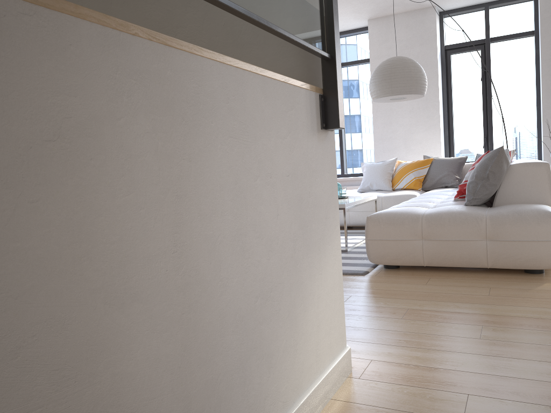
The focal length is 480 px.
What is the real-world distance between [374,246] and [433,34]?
184 inches

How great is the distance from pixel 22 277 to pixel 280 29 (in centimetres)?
92

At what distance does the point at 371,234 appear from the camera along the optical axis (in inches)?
138

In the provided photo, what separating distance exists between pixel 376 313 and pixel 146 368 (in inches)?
72.9

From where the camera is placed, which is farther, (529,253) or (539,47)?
(539,47)

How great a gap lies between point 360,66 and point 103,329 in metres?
7.74

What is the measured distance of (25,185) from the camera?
65cm

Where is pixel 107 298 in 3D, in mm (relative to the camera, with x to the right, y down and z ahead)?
(-272, 150, 774)

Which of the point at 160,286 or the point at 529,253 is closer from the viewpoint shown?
the point at 160,286

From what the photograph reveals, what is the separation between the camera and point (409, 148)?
721 centimetres

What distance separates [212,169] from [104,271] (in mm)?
364

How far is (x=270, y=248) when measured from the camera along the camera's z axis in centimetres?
128

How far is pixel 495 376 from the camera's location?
5.57ft

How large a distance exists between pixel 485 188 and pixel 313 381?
2.47 meters

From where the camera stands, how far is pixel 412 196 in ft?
18.0

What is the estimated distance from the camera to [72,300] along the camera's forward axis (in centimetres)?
71

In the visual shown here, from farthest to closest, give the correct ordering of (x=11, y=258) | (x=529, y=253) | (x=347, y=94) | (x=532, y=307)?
1. (x=347, y=94)
2. (x=529, y=253)
3. (x=532, y=307)
4. (x=11, y=258)

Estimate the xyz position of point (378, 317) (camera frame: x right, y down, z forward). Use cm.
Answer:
(53, 57, 244)

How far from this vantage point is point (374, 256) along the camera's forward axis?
3.51 m

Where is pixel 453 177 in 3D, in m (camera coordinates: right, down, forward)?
(2.18, -0.36, 5.85)

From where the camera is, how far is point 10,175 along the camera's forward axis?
631mm

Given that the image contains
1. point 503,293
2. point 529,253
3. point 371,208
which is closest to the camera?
point 503,293

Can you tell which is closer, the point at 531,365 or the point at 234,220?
the point at 234,220
